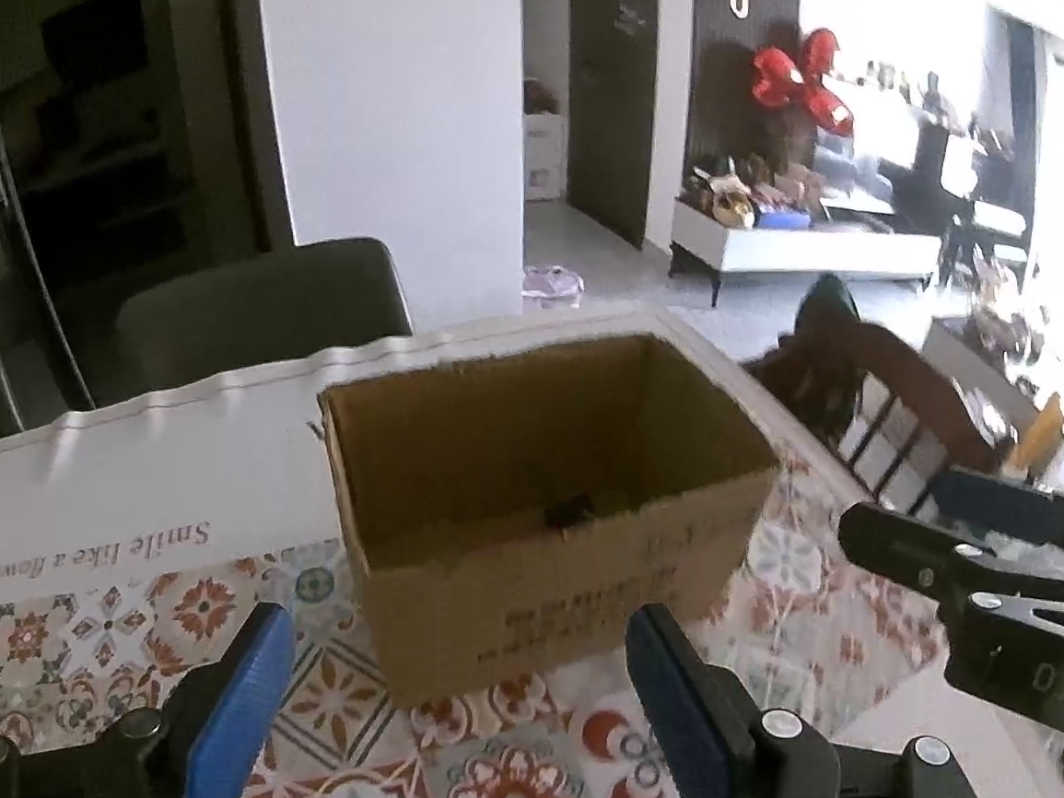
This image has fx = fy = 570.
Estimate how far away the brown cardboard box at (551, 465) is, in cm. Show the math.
Real span ≈ 19.1 cm
Opposite edges: (523, 354), (598, 650)
Apparent span = √((598 − 523)² + (650 − 354)²) = 305 px
Distance = focal length × real span ÷ apparent span = 570 × 19.1 ÷ 305 = 35.7 cm
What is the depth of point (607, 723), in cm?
31.7
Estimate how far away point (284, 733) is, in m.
0.318
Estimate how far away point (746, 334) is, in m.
2.048
